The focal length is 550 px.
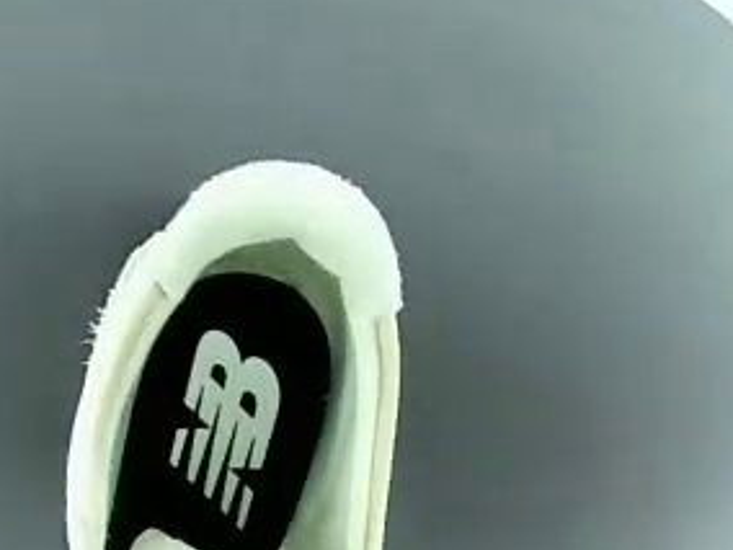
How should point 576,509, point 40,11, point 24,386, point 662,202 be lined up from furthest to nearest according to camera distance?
point 662,202, point 576,509, point 40,11, point 24,386

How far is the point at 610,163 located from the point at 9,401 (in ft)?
1.03

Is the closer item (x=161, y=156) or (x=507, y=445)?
(x=161, y=156)

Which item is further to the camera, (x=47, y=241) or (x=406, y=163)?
(x=406, y=163)

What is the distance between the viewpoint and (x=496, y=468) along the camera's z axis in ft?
0.75

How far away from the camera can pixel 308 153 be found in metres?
0.23

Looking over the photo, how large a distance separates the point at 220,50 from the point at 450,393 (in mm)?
178

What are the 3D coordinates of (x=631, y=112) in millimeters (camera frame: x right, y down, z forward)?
(165, -102, 295)

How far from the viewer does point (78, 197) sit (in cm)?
19.4

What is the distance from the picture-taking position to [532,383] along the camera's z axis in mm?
241

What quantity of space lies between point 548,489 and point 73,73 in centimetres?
28.5

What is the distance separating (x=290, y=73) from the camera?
230mm

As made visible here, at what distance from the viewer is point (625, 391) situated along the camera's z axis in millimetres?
260

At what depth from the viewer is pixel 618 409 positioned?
0.26 metres

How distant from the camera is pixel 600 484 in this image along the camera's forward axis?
0.813 ft

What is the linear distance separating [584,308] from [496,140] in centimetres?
9.0

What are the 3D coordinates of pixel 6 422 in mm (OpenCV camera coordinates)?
(-137, 54, 171)

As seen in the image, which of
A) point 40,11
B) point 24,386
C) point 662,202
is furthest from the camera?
point 662,202

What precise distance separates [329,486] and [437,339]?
109 mm

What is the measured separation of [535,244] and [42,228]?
21.7 centimetres

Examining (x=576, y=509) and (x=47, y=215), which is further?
(x=576, y=509)

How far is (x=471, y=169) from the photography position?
24.9cm

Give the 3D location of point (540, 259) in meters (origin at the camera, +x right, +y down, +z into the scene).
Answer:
(0.084, -0.010, 0.253)
